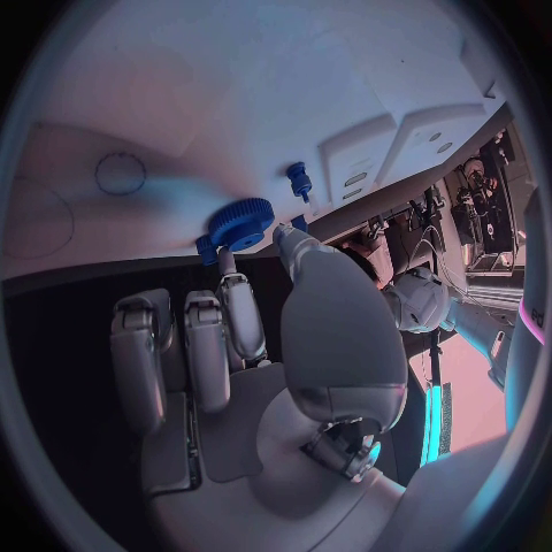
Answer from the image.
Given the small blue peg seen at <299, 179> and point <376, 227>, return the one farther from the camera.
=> point <376, 227>
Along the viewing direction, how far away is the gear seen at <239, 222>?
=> around 121 millimeters
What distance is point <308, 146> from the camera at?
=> around 80 millimeters
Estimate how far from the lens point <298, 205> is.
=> around 163 millimeters
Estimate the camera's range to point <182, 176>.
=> around 66 millimeters
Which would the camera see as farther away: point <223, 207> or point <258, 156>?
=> point <223, 207>
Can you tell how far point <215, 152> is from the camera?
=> around 62 millimeters
